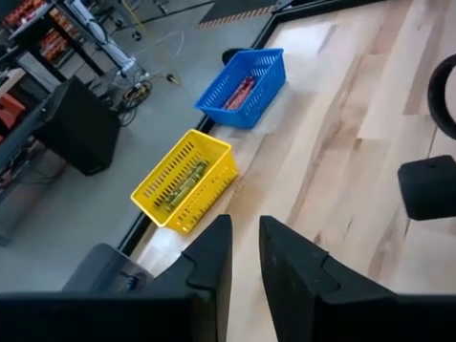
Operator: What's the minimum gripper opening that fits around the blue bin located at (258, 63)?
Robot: Around 16 cm
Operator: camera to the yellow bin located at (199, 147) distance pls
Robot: Around 53 cm
